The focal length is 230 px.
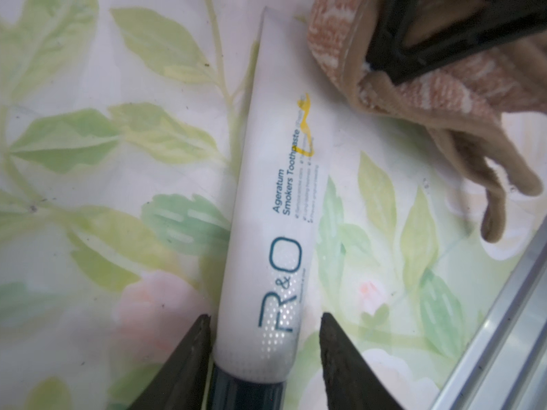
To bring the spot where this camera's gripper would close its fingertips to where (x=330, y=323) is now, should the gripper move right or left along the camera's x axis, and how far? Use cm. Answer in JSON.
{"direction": "right", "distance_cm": 2.3}

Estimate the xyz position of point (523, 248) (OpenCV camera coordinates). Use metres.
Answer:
(0.160, 0.026, 0.149)

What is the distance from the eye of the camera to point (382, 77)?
0.298ft

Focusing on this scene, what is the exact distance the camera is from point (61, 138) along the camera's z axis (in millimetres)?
85

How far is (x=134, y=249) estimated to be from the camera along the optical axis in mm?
89

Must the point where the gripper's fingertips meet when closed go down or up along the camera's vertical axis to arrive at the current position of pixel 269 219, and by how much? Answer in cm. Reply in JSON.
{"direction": "up", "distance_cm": 4.3}

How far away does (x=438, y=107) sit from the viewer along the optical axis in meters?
0.090

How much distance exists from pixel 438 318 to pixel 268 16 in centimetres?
17.1

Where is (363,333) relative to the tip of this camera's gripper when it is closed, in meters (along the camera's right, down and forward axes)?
(0.045, 0.010, 0.017)

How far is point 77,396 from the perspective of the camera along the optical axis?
81 mm

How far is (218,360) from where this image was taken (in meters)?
0.083

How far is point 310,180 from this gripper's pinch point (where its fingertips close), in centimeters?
6.1

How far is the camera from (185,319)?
0.297 feet

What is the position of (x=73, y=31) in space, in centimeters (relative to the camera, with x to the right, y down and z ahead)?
(-8.0, -6.5, 8.9)

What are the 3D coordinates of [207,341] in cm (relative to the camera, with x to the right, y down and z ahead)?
(-2.6, 5.0, 9.0)

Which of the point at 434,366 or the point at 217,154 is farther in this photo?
the point at 434,366

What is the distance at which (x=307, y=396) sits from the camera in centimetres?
10.1

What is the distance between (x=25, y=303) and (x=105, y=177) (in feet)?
0.158

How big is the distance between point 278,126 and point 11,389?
13.0 centimetres

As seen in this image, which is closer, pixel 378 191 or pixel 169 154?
pixel 169 154

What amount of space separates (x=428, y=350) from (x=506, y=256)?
0.079 metres

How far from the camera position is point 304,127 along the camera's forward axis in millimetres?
104

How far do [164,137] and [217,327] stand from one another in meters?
0.076

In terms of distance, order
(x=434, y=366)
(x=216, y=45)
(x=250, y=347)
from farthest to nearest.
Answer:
(x=434, y=366), (x=216, y=45), (x=250, y=347)

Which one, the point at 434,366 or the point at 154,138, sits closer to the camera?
the point at 154,138

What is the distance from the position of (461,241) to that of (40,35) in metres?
0.222

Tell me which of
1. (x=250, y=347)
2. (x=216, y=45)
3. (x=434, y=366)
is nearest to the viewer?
(x=250, y=347)
